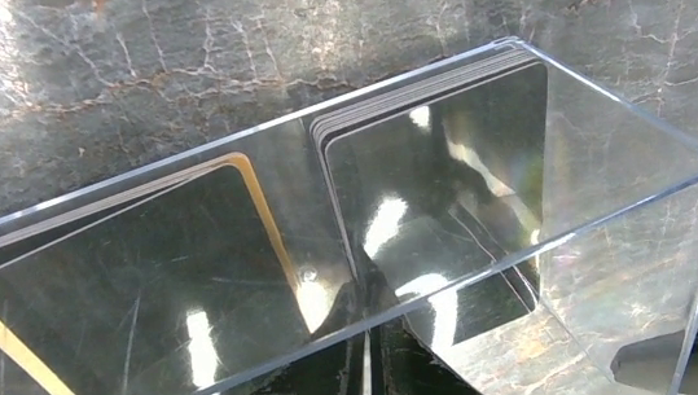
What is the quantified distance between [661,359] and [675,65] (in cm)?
8.1

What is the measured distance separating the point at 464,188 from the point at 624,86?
58 mm

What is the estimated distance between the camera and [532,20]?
0.13 meters

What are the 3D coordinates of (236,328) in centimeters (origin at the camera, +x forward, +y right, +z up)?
(13.6, -2.7, -3.2)

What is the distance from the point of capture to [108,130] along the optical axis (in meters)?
0.12

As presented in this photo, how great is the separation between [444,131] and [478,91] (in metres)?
0.01

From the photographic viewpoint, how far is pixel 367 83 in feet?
0.41

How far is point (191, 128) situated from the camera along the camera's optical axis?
0.12 meters

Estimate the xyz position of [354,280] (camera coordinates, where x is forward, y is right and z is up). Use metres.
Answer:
(0.135, 0.001, -0.020)

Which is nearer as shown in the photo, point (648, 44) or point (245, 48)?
point (245, 48)

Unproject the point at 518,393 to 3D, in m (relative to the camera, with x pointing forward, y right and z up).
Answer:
(0.225, 0.070, -0.081)

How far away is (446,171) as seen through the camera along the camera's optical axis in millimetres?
133

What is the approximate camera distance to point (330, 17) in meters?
0.12

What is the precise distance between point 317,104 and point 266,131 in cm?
1.3

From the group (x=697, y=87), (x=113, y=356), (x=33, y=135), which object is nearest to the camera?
(x=33, y=135)

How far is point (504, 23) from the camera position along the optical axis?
129 millimetres

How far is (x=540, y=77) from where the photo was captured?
136mm

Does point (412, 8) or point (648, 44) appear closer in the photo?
point (412, 8)

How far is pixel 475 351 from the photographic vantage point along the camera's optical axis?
0.651ft

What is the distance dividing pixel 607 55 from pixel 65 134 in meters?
0.13

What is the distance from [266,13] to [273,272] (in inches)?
2.30

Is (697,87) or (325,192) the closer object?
(325,192)

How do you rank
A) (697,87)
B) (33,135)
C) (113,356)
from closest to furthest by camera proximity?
(33,135), (113,356), (697,87)
